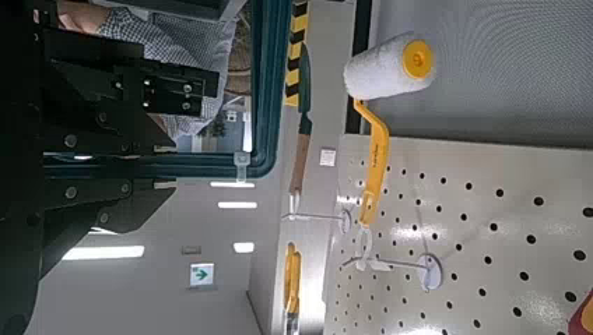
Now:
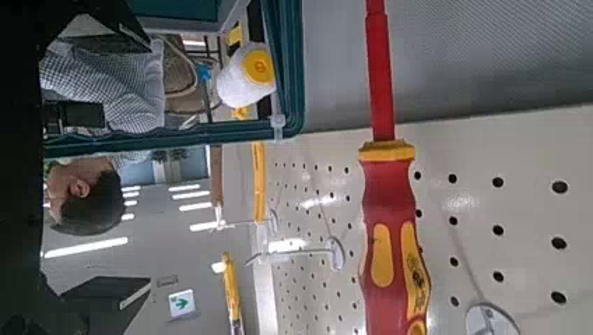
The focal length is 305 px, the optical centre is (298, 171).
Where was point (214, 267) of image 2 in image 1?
[236, 246]
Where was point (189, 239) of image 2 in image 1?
[218, 216]
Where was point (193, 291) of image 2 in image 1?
[214, 265]
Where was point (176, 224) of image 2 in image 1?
[206, 198]
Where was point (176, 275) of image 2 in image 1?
[200, 247]
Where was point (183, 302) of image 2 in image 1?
[203, 273]
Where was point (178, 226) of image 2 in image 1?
[208, 201]
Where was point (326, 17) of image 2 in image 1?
[462, 15]
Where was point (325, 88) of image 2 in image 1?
[442, 92]
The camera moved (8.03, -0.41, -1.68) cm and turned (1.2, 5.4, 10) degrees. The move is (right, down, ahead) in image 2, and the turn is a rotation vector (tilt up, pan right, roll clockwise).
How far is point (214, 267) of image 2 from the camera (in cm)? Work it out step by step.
Match in image 1: (236, 246)
Lens distortion: small
Without the rotation = (236, 246) rotated by (-1.2, -5.4, -10) degrees = (220, 267)
Parallax in x = 220 - 214 = 6 px, too small to triangulate
Depth ≈ 311.0 cm
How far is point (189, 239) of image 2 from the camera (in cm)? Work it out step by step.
Match in image 1: (218, 216)
Lens distortion: small
Without the rotation = (218, 216) rotated by (-1.2, -5.4, -10) degrees = (196, 240)
Parallax in x = 196 - 189 = 7 px, too small to triangulate
Depth ≈ 315.0 cm
